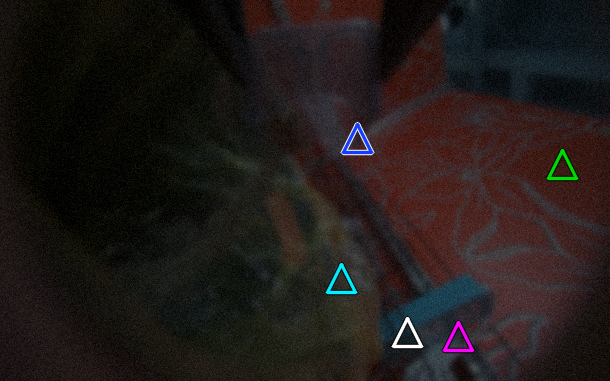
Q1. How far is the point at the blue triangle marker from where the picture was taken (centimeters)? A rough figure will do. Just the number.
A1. 12

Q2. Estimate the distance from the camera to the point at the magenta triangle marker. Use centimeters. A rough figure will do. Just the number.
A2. 29

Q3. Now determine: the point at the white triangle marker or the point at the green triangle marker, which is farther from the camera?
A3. point at the green triangle marker

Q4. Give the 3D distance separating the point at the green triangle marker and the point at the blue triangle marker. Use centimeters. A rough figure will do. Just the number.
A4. 62

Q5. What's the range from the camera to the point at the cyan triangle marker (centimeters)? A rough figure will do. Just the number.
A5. 17

